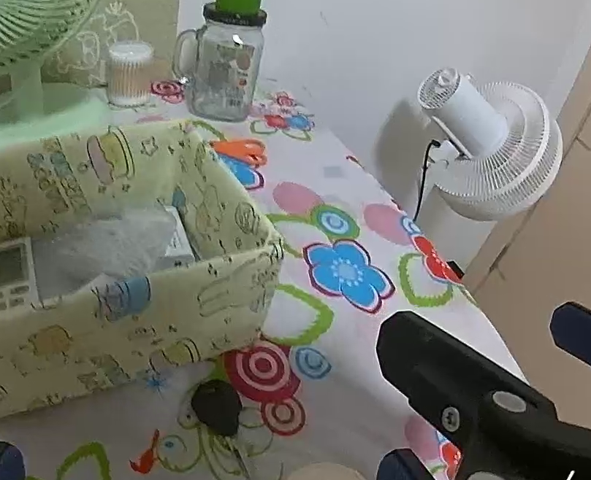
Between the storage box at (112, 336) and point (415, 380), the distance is one hundred seventy-one millimetres.
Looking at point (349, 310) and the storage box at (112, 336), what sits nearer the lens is the storage box at (112, 336).
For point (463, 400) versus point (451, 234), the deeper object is point (451, 234).
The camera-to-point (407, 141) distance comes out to nine hundred seventy-nine millimetres.
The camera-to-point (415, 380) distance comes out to ninety-six millimetres.
